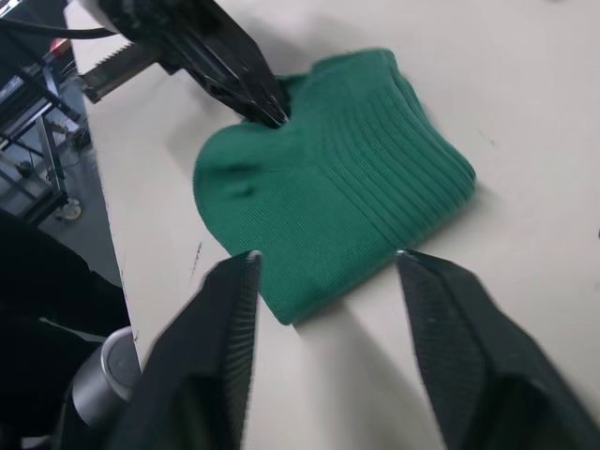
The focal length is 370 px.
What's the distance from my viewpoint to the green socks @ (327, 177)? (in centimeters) 15.0 centimeters
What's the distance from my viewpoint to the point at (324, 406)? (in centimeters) 11.2 centimeters
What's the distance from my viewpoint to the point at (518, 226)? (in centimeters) 11.7 centimeters
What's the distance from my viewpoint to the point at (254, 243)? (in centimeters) 14.8 centimeters
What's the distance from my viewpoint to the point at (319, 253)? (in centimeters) 13.3 centimeters
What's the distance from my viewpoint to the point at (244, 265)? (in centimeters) 8.3 centimeters
